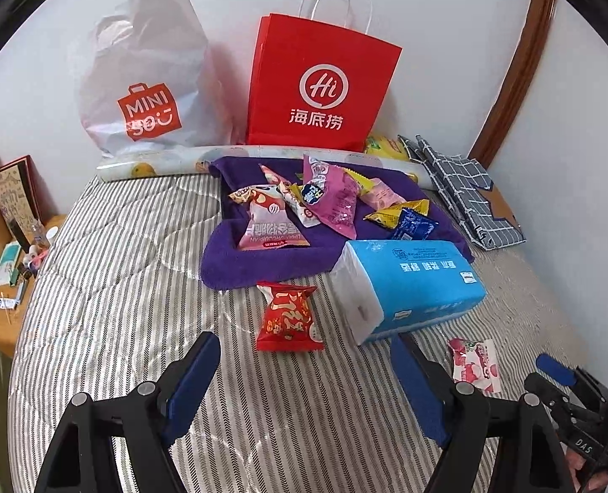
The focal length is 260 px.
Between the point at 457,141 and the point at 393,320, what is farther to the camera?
the point at 457,141

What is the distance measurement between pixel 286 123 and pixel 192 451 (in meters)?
0.469

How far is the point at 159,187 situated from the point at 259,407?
33.1cm

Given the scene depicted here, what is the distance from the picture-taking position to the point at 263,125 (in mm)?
415

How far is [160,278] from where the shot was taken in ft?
0.764

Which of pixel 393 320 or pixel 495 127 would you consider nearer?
pixel 393 320

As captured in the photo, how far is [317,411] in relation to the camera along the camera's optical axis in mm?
172

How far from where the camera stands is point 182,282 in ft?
0.773

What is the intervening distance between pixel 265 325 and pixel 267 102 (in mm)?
357

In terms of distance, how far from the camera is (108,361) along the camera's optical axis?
158mm

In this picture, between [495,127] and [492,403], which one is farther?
[495,127]

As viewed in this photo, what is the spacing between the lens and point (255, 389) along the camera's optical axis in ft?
0.577

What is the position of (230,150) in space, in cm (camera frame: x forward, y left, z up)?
(36.8, 11.1, 14.9)

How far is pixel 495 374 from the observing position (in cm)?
21.7

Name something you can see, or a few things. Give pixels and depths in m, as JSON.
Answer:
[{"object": "red snack packet", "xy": [286, 317], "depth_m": 0.207}, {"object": "purple towel", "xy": [267, 260], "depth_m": 0.237}]

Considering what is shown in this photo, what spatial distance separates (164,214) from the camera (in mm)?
302

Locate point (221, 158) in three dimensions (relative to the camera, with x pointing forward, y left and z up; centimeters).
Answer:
(34.8, 11.8, 12.8)
